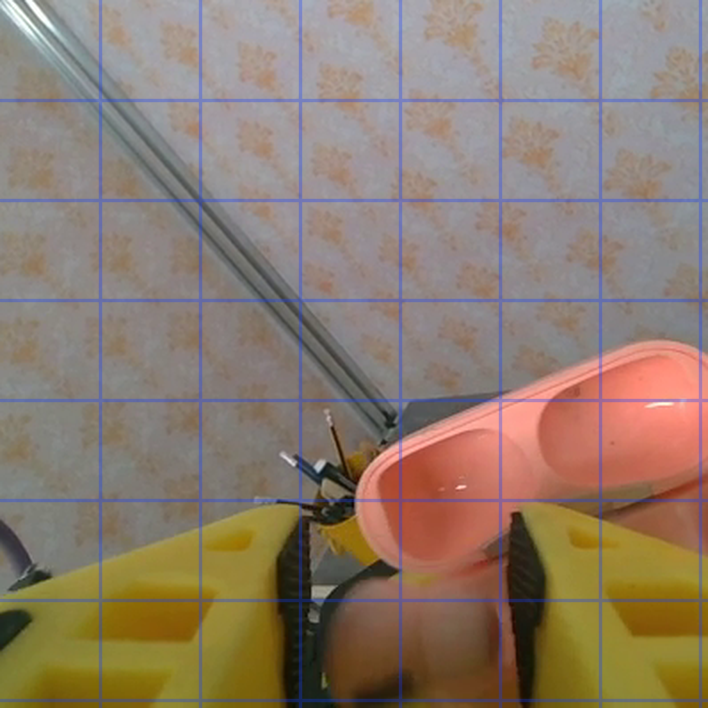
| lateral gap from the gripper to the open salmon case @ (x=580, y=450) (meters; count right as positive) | 0.026 |
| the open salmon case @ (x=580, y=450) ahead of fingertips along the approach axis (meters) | 0.017 |
